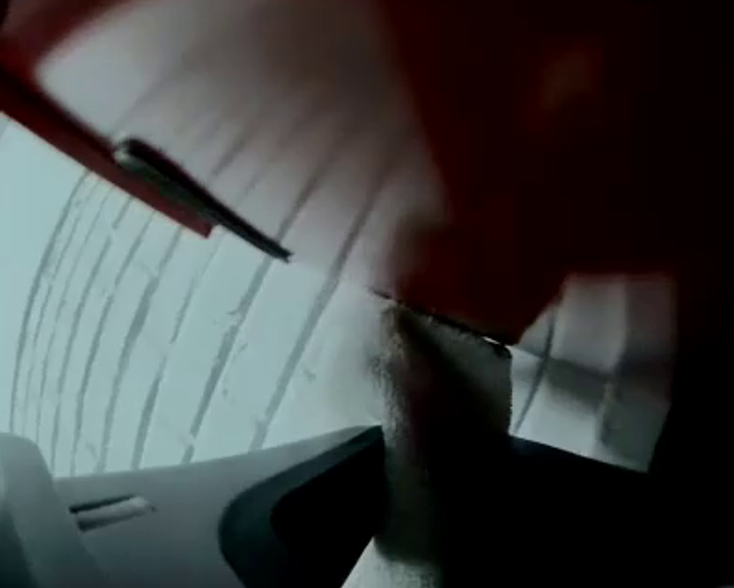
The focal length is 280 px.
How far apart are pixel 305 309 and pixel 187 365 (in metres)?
0.136

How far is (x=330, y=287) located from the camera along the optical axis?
0.789 feet

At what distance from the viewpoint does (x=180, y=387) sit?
255 millimetres

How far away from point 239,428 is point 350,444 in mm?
196

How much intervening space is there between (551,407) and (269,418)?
23.3 centimetres

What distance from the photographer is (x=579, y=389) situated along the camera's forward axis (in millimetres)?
174

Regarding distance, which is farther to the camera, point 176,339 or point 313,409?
point 176,339

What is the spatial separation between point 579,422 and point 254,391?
0.273 meters

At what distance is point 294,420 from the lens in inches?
8.89

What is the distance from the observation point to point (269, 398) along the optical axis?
0.234 meters

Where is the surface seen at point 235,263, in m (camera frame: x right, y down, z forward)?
(-0.126, -0.029, 0.265)

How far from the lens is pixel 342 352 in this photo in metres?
0.228

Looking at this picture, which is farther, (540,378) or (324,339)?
(324,339)

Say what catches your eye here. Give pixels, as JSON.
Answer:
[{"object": "cloth", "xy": [409, 559]}]

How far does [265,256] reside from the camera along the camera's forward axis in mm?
259

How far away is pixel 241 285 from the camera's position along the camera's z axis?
259mm

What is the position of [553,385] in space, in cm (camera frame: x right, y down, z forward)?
(14.2, 7.3, 18.1)

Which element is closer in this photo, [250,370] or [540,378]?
[540,378]
